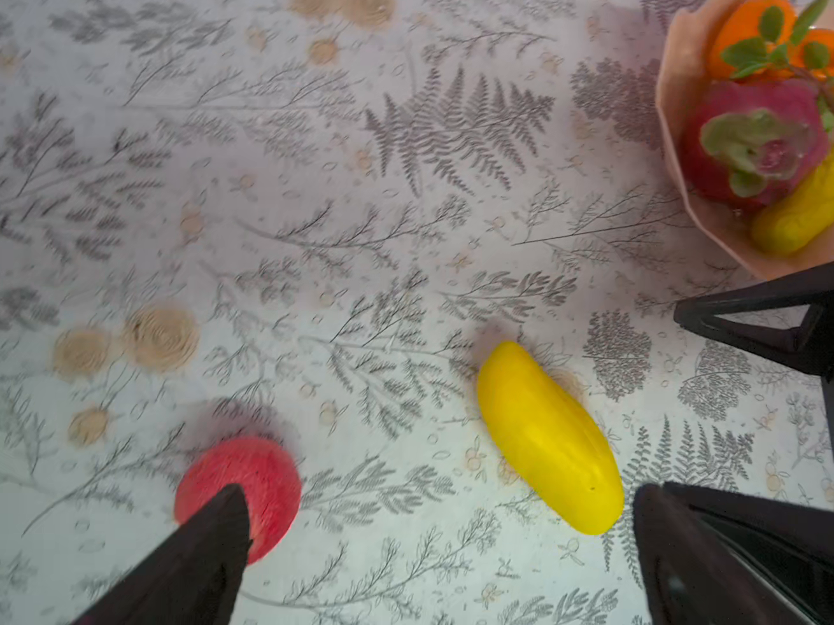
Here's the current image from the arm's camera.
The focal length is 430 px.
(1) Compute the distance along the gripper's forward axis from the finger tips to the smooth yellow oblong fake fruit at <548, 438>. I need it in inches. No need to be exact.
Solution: 5 in
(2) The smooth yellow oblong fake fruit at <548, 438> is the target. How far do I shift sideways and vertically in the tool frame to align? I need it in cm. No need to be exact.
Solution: 6 cm to the right, then 11 cm down
